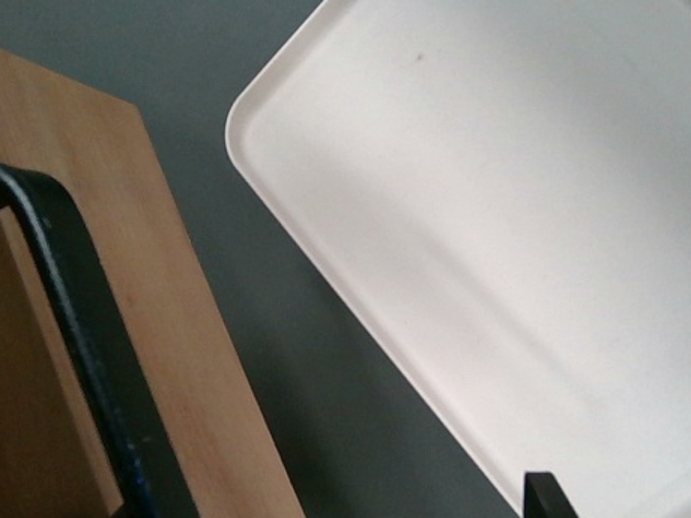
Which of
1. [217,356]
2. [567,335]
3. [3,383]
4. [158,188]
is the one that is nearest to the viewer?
[3,383]

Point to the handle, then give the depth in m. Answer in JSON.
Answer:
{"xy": [77, 329], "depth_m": 0.119}

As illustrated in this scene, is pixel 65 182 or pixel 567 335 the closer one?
pixel 65 182

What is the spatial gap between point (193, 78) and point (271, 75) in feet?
0.209

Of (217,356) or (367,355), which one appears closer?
(217,356)

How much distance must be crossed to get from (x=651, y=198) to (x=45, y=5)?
45.4 centimetres

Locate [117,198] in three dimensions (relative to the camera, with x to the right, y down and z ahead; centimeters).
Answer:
(-8.1, -2.1, 21.2)

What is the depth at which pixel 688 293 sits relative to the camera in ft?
0.996

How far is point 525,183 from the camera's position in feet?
1.102

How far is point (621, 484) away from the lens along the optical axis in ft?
1.038

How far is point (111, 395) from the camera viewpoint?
0.116 m

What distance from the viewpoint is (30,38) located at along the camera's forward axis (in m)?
0.468

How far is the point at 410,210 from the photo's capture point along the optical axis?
14.23 inches

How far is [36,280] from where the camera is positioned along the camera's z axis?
0.163m

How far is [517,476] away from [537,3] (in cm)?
28.0

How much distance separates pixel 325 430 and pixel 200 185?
0.626ft

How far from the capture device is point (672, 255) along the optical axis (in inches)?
12.08

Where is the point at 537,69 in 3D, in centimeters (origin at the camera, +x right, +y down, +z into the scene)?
(11.1, -11.0, 33.3)
